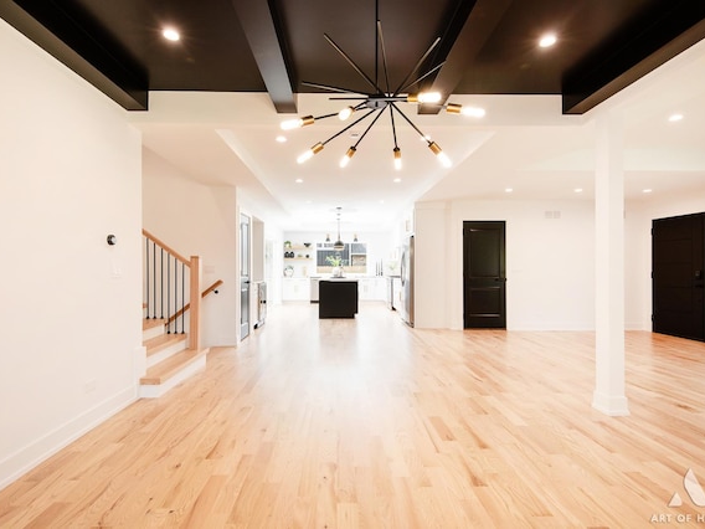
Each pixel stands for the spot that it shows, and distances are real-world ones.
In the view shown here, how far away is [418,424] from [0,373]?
2797mm

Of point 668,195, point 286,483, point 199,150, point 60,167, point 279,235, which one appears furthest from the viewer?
point 279,235

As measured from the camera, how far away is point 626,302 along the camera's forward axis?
7.99 metres

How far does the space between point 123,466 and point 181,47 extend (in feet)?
9.65

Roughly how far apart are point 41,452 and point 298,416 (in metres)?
1.75

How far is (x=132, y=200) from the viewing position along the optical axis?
3623 mm

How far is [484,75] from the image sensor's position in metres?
3.32

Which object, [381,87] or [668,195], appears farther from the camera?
[668,195]

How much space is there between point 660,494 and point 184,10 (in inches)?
157

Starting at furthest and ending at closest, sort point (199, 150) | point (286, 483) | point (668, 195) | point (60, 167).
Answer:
1. point (668, 195)
2. point (199, 150)
3. point (60, 167)
4. point (286, 483)

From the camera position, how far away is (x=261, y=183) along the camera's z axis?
19.9ft

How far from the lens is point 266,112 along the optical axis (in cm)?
360

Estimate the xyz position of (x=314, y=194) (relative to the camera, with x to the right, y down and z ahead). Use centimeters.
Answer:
(-78, -144, 791)

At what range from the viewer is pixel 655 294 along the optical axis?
775 centimetres

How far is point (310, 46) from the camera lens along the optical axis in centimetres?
285

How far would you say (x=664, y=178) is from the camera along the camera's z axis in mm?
6025

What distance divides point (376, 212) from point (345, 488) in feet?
28.6

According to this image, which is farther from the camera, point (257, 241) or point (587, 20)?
point (257, 241)

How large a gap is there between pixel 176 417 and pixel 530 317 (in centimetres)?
697

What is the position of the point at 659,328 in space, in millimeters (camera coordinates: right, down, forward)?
(5980, 1245, 7687)

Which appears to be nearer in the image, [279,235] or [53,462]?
[53,462]

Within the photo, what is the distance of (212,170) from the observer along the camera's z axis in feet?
17.2

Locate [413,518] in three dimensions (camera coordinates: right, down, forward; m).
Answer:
(0.30, 1.26, 1.92)
